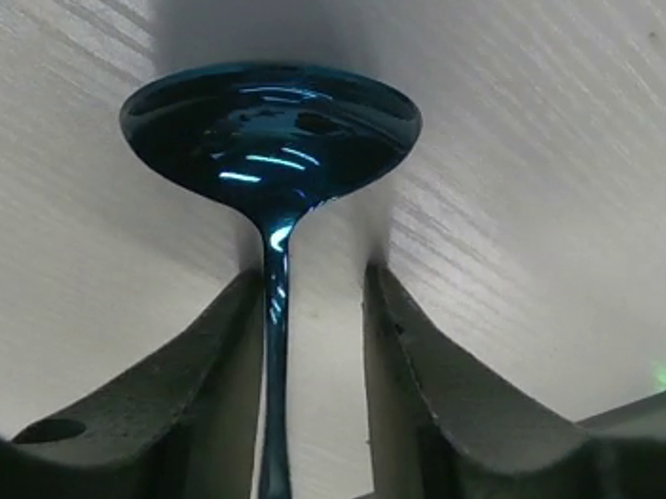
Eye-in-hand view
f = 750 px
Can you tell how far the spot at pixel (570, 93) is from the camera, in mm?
111 mm

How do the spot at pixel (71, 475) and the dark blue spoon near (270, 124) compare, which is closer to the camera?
The spot at pixel (71, 475)

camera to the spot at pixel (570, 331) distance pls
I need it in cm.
16.6 cm

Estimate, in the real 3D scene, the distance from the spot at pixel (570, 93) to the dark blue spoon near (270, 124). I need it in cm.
4.6 cm

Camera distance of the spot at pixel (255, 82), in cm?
9.8 cm

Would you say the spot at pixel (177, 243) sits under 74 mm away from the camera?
No

